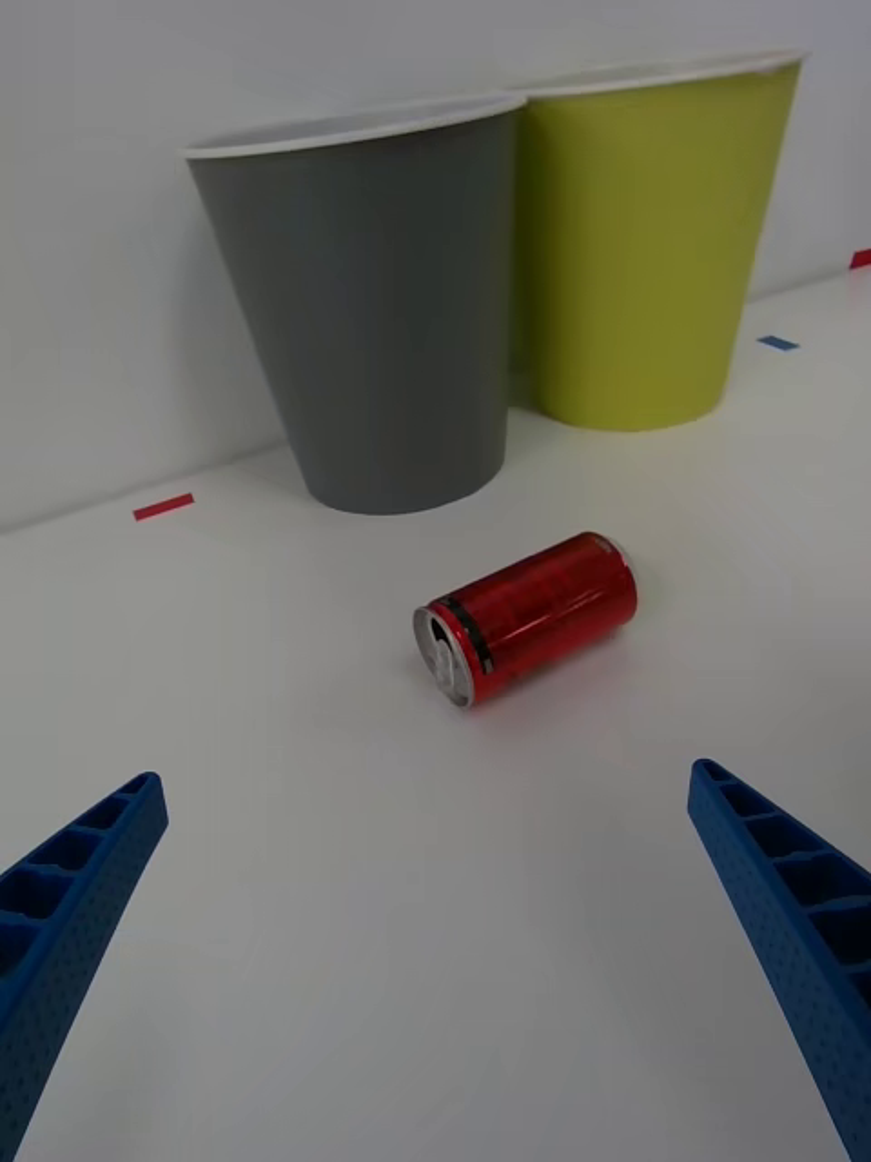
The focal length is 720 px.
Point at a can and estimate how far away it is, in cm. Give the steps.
Position in the image: (530, 612)
Edge pixels: (428, 665), (630, 572)
Apparent size = √((630 − 428)² + (665 − 572)²) = 222 px
Physical size ≈ 10.8 cm
Depth = focal length × physical size / apparent size = 720 × 10.8 / 222 = 35.0 cm
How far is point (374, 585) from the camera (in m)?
0.431
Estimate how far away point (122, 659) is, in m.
0.405
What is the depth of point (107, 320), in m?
0.506
